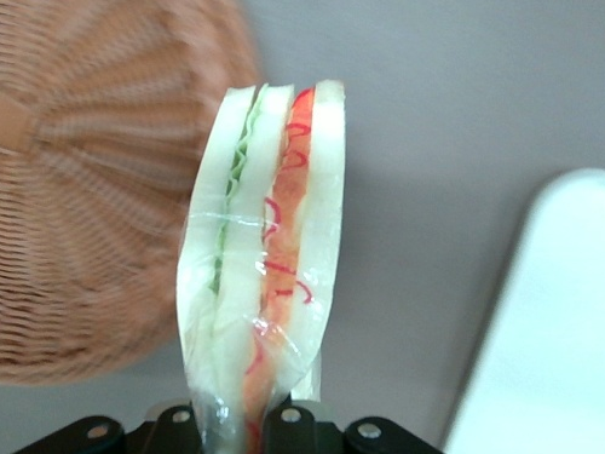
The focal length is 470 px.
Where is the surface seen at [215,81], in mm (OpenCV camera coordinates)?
(-46, -76, 245)

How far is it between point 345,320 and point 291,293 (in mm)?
194

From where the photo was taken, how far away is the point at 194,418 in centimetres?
11.6

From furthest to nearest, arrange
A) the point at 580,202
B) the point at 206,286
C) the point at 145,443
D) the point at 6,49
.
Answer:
1. the point at 580,202
2. the point at 6,49
3. the point at 206,286
4. the point at 145,443

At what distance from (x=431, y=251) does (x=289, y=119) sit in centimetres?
17.9

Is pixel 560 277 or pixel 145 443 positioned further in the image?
pixel 560 277

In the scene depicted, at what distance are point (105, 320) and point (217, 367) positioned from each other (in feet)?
0.598

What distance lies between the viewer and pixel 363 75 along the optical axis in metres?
0.271

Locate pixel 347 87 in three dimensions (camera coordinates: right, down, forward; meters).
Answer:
(0.026, -0.081, 0.273)

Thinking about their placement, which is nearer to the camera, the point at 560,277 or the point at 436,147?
the point at 436,147

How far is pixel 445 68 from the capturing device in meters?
0.271

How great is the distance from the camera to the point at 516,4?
0.859 ft

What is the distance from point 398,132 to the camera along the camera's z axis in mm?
281

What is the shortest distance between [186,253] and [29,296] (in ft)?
0.718

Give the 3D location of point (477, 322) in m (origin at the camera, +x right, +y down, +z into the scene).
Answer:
(0.116, 0.064, 0.316)

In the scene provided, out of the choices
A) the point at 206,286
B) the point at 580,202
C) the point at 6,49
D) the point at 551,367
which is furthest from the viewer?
the point at 551,367

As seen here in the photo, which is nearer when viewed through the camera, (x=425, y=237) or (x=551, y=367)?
(x=425, y=237)

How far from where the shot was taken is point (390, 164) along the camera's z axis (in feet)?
0.939

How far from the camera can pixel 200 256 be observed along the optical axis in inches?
5.19

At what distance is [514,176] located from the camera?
28.9cm

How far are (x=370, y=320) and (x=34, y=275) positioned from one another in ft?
0.720

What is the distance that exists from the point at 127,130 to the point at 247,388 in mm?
194

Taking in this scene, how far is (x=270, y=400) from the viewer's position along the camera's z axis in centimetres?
12.3
